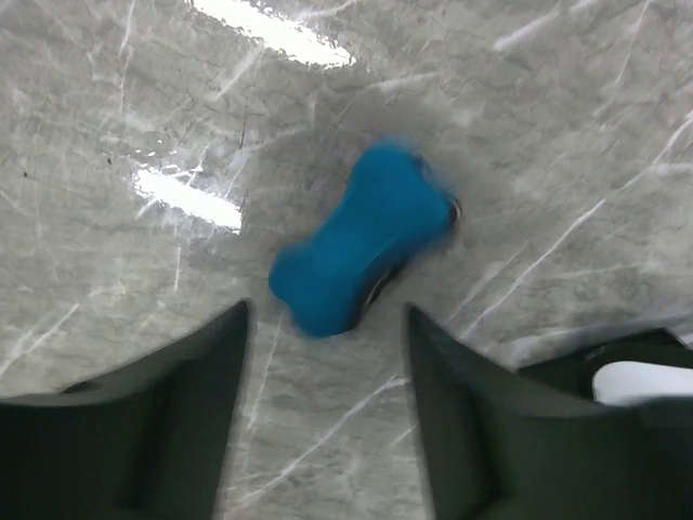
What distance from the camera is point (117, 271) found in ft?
0.573

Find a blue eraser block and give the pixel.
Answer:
[364,241]

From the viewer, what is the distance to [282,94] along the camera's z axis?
0.154 meters

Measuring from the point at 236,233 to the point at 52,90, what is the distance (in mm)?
81

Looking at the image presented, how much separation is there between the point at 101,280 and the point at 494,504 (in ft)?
0.556

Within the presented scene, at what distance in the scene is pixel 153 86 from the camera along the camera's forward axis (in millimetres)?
151

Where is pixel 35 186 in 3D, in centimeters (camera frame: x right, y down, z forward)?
(-11.9, -2.9, 16.1)

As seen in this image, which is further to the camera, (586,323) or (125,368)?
(586,323)

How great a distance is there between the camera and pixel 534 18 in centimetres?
15.0

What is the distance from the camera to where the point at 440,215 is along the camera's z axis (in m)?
0.149

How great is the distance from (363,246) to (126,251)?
0.098 m

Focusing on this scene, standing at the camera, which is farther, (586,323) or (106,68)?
(586,323)

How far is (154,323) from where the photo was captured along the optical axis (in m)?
0.184

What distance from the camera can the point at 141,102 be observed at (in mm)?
153

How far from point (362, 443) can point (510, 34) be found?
19.2 cm

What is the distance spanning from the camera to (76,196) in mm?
163

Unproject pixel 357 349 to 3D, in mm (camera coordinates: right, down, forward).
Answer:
(6, 40, 194)

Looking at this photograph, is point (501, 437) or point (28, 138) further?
point (28, 138)
